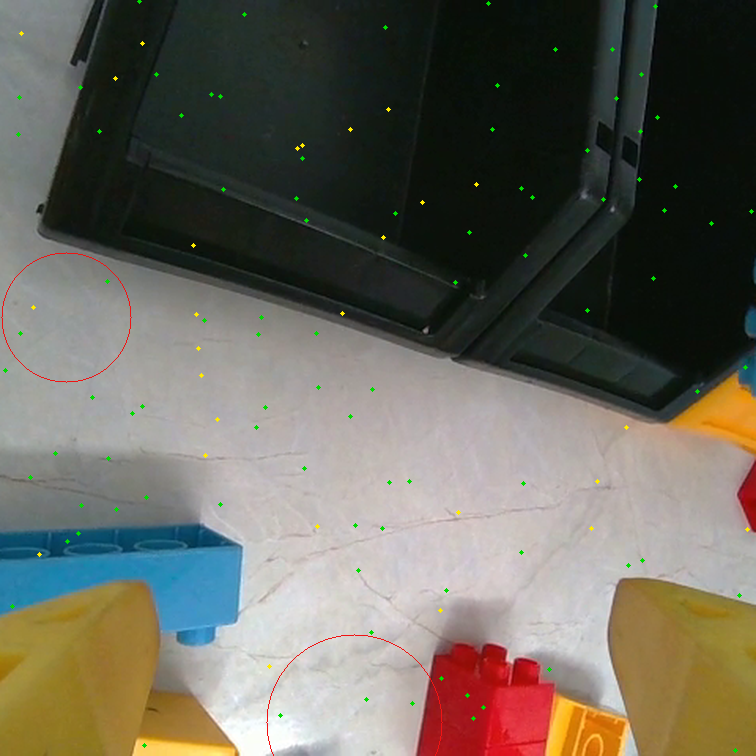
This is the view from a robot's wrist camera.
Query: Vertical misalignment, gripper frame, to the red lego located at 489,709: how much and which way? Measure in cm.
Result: 11.3 cm down
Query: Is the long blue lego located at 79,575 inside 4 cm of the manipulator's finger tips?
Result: no
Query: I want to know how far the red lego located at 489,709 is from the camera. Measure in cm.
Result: ~20.2 cm
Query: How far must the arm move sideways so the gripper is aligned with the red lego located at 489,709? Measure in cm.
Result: 3.6 cm right
